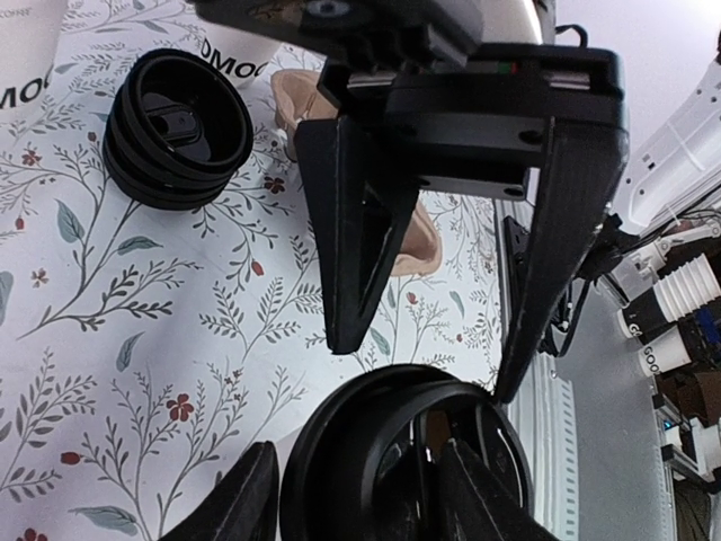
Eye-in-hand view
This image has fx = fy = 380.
does the surface at (x=203, y=111) exceed 490 mm in distance from the camera
(Y/N) -> N
How far from the surface at (x=349, y=363) is the surface at (x=217, y=43)? -> 283 mm
Could you estimate how much farther the surface at (x=349, y=363) is from the camera than the surface at (x=357, y=486)? -> 168 mm
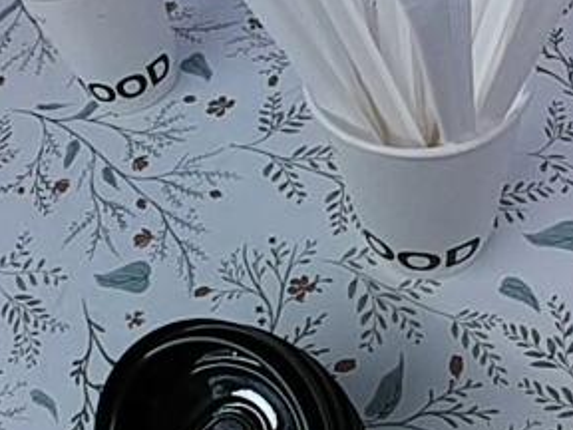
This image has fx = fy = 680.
does the surface at (x=309, y=208) exceed 200 mm in distance from the camera
(Y/N) -> Y
How far from the surface at (x=430, y=255) is the surface at (x=22, y=184)? -> 266 mm
Could you estimate how much farther the surface at (x=16, y=311) is from the camera than the surface at (x=518, y=329)? -> 63 mm
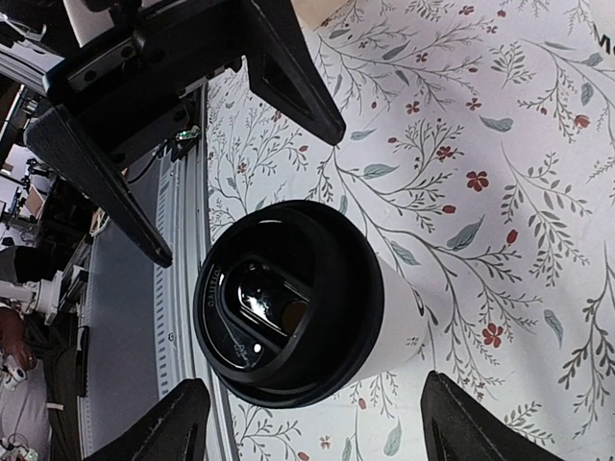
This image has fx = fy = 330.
does the surface at (x=526, y=344) exceed 270 mm in distance from the camera
(Y/N) -> N
How far from the surface at (x=50, y=132) is the surface at (x=526, y=344)? -> 254 mm
Could you estimate how much farther the surface at (x=57, y=439) is from the camera than the surface at (x=439, y=357)? -> 412 mm
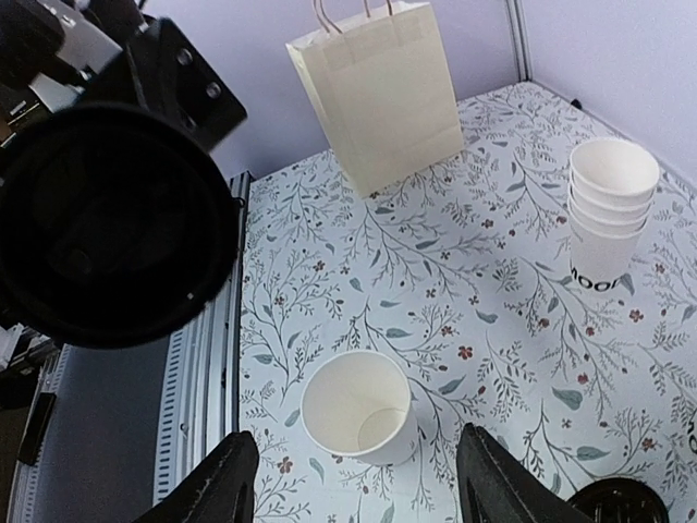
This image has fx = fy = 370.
does the surface at (x=161, y=201) exceed 200 mm in distance from the camera
(Y/N) -> N
How far from the surface at (x=187, y=403) is the surface at (x=622, y=78)? -> 859 mm
Could you estimate how much farther the surface at (x=622, y=78) is from the camera than the surface at (x=561, y=292)? -> 94 mm
